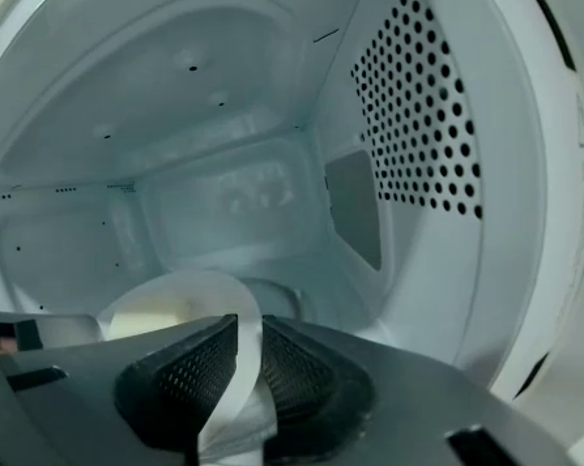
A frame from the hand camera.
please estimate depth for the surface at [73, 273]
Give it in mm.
142mm.
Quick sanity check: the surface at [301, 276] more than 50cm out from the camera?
No.
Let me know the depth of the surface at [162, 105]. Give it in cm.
Maybe 11.5cm.
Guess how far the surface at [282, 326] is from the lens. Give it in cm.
It's 10.1cm away.
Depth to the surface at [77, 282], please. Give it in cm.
Somewhere near 14.6cm.
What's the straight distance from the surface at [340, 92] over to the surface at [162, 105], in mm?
Somewhere around 132mm.
